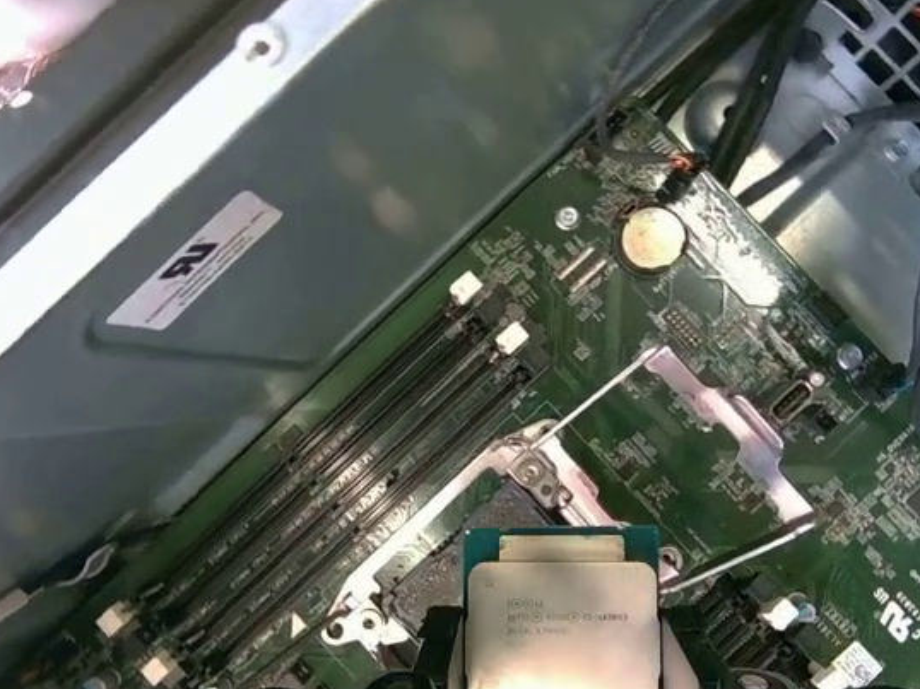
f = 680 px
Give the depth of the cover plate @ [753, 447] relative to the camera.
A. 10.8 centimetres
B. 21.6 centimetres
B. 21.6 centimetres
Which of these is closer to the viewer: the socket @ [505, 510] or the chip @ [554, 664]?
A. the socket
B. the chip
B. the chip
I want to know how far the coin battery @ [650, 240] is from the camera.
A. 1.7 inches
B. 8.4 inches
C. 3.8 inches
B. 8.4 inches
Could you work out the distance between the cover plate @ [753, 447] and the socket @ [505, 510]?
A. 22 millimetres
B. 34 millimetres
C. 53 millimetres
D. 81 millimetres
D. 81 millimetres
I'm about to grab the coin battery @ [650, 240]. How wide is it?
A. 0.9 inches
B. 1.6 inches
A. 0.9 inches
